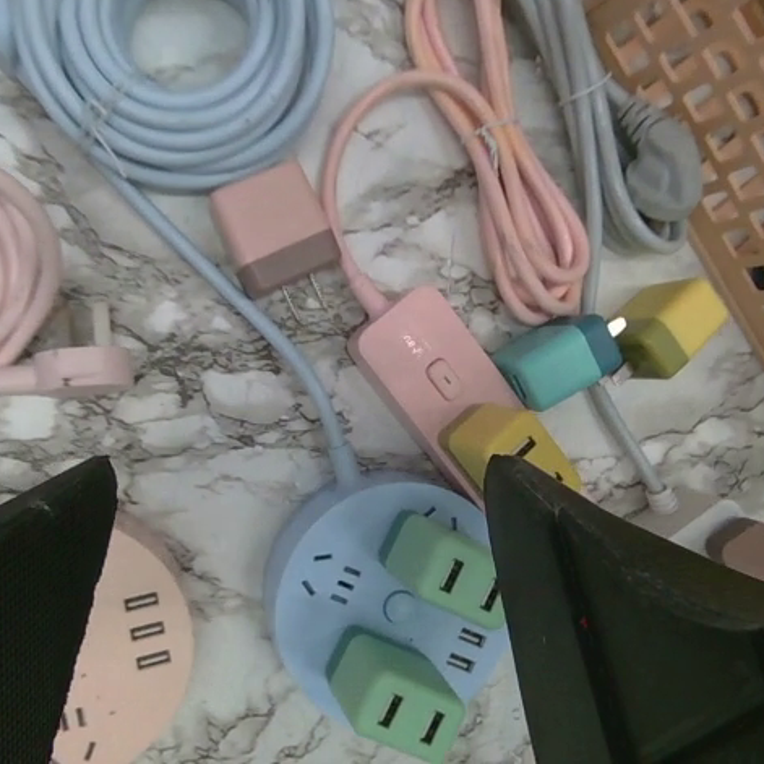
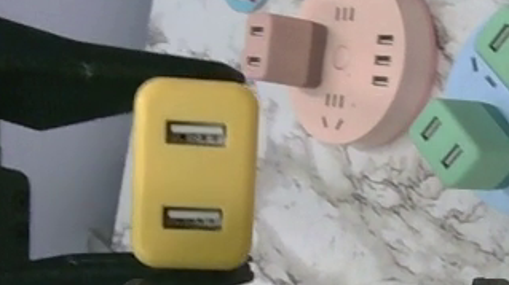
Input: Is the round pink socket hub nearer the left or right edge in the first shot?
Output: left
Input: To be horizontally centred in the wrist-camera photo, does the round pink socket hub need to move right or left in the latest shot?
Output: left
